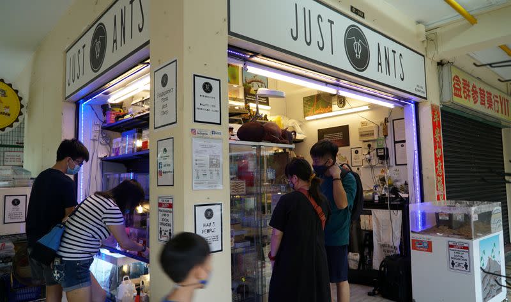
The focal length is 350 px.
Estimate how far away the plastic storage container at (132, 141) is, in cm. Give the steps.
Endpoints: (131, 129), (131, 153)
True span ≈ 27.6 cm
Span in the image = 153 - 129 = 24 px
Depth = focal length × true span / span in the image = 350 × 27.6 / 24 = 402.5 cm
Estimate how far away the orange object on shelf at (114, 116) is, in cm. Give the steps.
Endpoints: (106, 113), (122, 113)
True span ≈ 21.1 cm
Span in the image = 122 - 106 = 16 px
Depth = focal length × true span / span in the image = 350 × 21.1 / 16 = 461.6 cm
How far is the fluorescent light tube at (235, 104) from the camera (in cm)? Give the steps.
Endpoints: (228, 103), (244, 105)
True span ≈ 24.3 cm
Span in the image = √((244 - 228)² + (105 - 103)²) = 16 px
Depth = focal length × true span / span in the image = 350 × 24.3 / 16 = 531.6 cm
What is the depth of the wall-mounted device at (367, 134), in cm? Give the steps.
Endpoints: (358, 133), (378, 133)
True span ≈ 34.7 cm
Span in the image = 378 - 358 = 20 px
Depth = focal length × true span / span in the image = 350 × 34.7 / 20 = 607.3 cm
